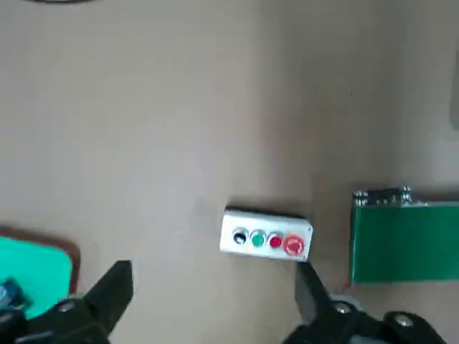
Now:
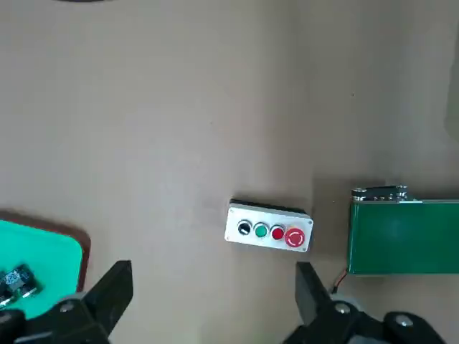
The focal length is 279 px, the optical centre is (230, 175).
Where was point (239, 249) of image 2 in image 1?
[235, 259]
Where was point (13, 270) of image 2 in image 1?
[0, 286]
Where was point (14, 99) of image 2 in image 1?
out of view
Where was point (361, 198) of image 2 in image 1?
[362, 203]
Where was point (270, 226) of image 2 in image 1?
[267, 234]
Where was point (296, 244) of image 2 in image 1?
[295, 253]
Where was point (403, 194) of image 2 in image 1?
[407, 197]
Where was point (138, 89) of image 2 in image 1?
[127, 93]
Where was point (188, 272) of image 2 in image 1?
[183, 284]
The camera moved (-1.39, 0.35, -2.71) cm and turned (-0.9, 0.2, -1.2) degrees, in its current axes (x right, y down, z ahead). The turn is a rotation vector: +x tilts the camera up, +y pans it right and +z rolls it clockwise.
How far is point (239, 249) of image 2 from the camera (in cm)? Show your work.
In image 1: (235, 259)
Lens distortion: small
With the camera's turn undone = (235, 259) rotated by (0.9, -0.2, 1.2) degrees = (232, 254)
Parallax in x = 232 - 239 = -7 px, too small to triangulate
Estimated depth ~ 63.5 cm
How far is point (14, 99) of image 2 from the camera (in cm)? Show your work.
In image 1: out of view, so can't triangulate
Estimated depth ~ 58.3 cm
